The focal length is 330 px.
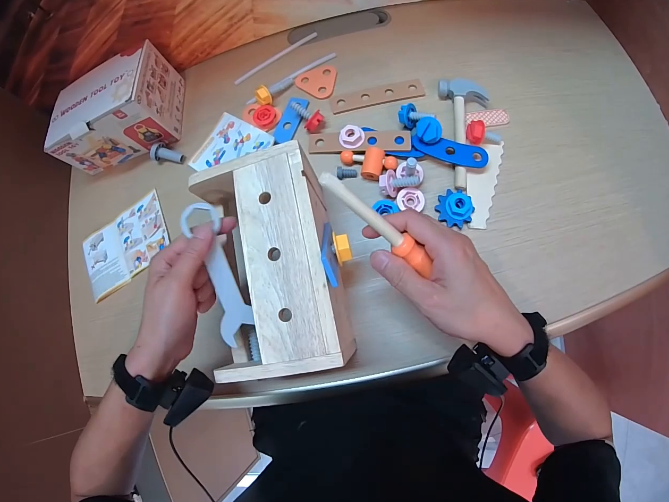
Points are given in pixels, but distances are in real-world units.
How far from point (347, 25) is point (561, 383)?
576mm

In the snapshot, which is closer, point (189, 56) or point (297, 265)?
point (297, 265)

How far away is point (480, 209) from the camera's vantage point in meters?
0.375

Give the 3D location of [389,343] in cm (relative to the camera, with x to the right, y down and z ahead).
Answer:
(6.5, 10.8, 36.7)

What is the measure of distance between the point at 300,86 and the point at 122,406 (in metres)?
0.466

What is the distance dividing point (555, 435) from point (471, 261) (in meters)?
0.236

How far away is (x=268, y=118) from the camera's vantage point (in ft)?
1.409

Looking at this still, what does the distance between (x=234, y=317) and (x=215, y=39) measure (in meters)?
0.466

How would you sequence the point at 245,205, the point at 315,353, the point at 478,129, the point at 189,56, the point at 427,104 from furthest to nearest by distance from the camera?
the point at 189,56, the point at 427,104, the point at 478,129, the point at 245,205, the point at 315,353

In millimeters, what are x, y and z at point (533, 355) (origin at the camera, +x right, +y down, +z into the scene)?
(168, 86, 226)

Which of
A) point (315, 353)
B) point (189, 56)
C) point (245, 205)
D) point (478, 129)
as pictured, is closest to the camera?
point (315, 353)

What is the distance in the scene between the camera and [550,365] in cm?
22.9

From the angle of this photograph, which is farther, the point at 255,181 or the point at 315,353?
the point at 255,181

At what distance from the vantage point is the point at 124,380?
0.235 m

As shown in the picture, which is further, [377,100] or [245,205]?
[377,100]

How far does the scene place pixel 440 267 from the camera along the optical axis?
242 millimetres

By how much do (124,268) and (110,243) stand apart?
55 mm

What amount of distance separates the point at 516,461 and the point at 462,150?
0.710 meters

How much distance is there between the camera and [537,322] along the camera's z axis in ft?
0.816

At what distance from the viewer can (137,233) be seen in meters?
0.447

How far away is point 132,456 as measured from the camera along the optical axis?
0.241 metres

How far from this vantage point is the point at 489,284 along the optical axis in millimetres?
239

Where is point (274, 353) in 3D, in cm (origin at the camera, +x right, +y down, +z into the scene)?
(-5.1, 8.7, 26.5)
